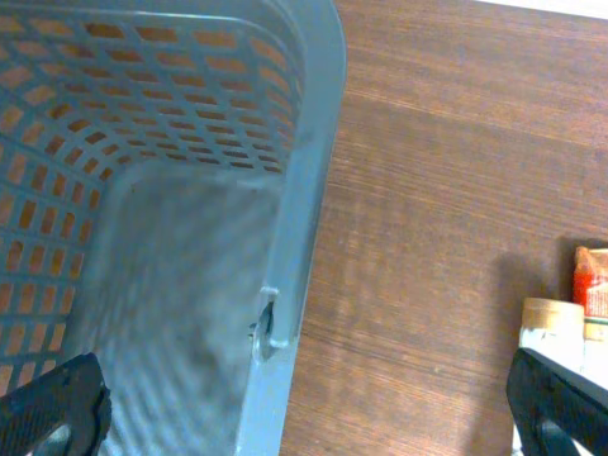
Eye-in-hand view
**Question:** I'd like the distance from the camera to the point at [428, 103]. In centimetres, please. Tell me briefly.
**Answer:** In this image, the depth of the point at [428, 103] is roughly 45.4 cm.

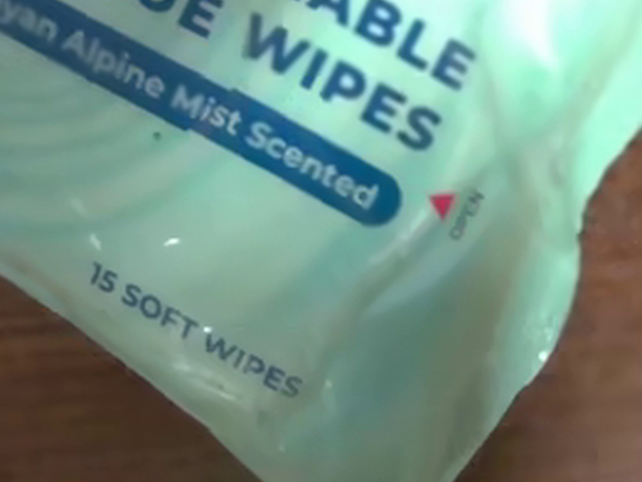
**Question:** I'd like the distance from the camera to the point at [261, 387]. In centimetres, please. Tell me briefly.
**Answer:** In this image, the depth of the point at [261, 387] is roughly 9.2 cm.

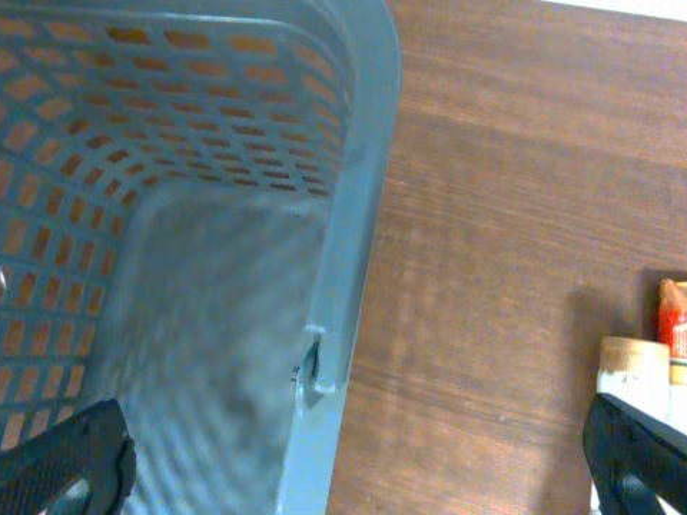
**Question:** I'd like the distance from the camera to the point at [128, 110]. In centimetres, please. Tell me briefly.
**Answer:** In this image, the depth of the point at [128, 110] is roughly 32.5 cm.

